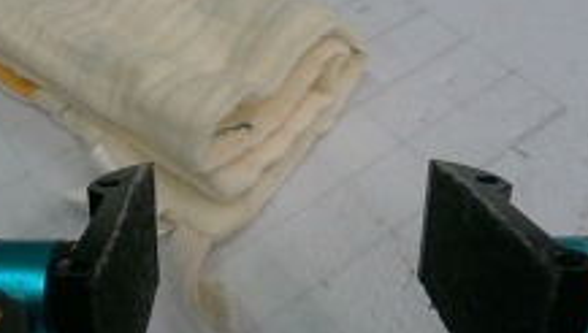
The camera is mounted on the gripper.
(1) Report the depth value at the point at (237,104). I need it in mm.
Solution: 158 mm
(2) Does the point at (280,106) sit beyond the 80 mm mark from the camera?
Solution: Yes
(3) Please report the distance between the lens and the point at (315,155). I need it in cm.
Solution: 17.5 cm
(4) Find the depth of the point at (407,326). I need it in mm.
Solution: 145 mm
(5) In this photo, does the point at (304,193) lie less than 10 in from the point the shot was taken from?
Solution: Yes
